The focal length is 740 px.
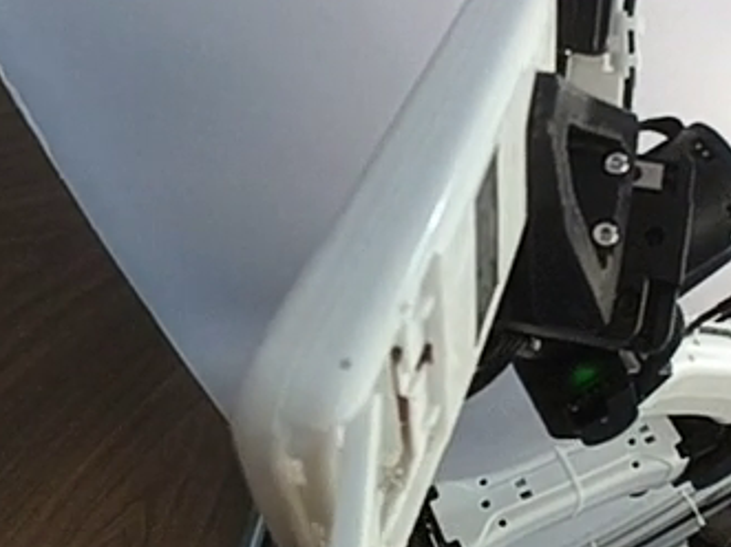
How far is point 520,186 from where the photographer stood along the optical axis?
0.477 ft

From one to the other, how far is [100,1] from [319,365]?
2.207 feet

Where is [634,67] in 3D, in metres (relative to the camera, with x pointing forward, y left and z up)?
(0.243, -0.096, 0.071)

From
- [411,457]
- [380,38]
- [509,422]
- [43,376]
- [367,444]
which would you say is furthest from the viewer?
[509,422]

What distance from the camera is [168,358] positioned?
2.084 feet

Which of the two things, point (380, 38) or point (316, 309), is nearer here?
point (316, 309)

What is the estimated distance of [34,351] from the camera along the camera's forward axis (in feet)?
1.49

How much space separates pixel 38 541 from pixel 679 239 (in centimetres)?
34.9

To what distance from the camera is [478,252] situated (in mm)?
119

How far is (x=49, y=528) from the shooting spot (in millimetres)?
378

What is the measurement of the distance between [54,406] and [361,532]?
41.9 centimetres

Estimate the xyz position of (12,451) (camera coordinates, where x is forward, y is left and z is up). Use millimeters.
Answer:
(384, 199, -105)

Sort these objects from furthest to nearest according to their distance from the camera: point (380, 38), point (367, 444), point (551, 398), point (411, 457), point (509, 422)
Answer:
point (509, 422), point (380, 38), point (551, 398), point (411, 457), point (367, 444)

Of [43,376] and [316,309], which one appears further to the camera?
[43,376]

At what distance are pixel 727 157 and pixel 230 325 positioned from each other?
1.707 ft

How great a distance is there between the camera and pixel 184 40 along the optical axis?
65.3cm

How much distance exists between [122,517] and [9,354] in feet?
0.42

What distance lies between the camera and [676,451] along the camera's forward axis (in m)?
0.50

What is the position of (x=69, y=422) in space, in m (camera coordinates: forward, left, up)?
(0.450, 0.190, -0.099)

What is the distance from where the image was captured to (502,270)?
0.14 m

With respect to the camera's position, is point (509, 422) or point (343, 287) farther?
point (509, 422)

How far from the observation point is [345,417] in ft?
0.26

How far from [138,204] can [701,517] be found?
26.47 inches
